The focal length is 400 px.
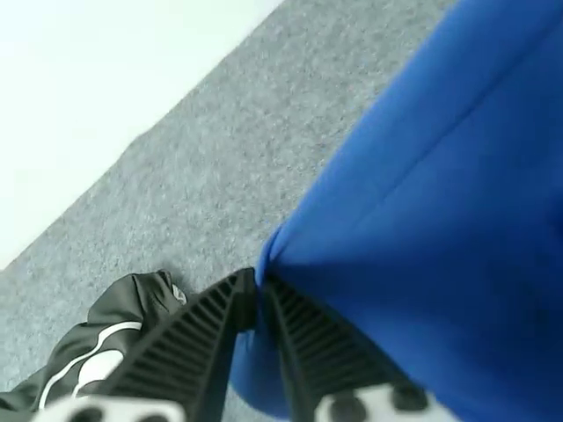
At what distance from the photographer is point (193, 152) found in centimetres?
37.3

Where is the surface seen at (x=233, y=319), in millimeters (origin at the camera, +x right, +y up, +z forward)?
(-13, -31, 113)

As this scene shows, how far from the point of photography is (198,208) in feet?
1.120

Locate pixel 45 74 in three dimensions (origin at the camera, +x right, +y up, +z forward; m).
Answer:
(-0.207, 0.121, 0.351)

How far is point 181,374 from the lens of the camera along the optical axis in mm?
85

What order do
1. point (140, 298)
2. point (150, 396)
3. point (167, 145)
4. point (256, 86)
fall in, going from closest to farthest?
1. point (150, 396)
2. point (140, 298)
3. point (256, 86)
4. point (167, 145)

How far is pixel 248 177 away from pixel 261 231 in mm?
53

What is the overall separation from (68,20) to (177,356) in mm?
341

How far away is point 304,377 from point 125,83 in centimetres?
37.4

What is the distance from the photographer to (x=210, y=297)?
0.370 ft

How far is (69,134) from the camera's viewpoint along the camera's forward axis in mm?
400

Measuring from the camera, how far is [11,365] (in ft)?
1.330

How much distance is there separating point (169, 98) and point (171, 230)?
15.0 centimetres

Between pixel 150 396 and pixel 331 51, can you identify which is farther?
pixel 331 51

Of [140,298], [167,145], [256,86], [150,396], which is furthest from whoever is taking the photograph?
[167,145]

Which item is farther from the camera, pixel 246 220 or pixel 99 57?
pixel 99 57

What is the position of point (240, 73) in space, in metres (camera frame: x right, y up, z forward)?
(-0.038, 0.132, 0.380)

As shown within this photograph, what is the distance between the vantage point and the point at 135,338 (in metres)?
0.281

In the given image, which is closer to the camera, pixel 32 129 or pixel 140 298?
pixel 140 298

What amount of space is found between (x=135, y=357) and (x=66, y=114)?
0.365 metres

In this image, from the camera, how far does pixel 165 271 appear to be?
1.028ft

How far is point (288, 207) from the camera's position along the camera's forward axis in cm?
28.9

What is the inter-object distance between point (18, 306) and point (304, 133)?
0.372 meters
